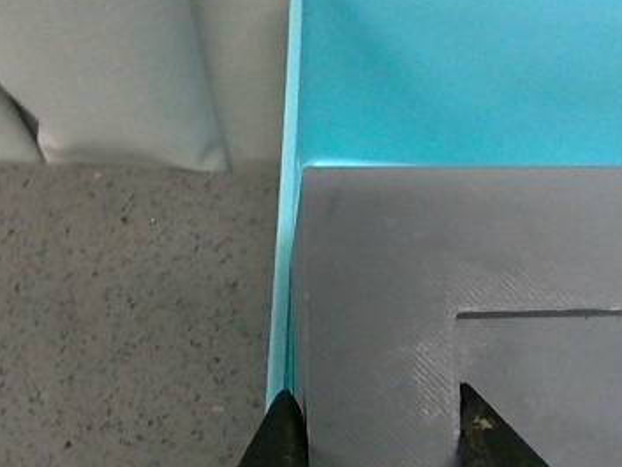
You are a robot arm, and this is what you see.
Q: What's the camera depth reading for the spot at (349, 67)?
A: 0.272 m
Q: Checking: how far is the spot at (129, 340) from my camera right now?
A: 0.268 m
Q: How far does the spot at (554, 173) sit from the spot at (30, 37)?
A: 0.190 m
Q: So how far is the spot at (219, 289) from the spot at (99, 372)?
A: 0.057 m
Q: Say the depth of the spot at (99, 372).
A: 0.260 m
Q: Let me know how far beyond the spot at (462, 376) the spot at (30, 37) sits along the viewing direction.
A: 0.128 m
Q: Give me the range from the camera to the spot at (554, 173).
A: 0.099 m
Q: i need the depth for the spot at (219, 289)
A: 0.284 m
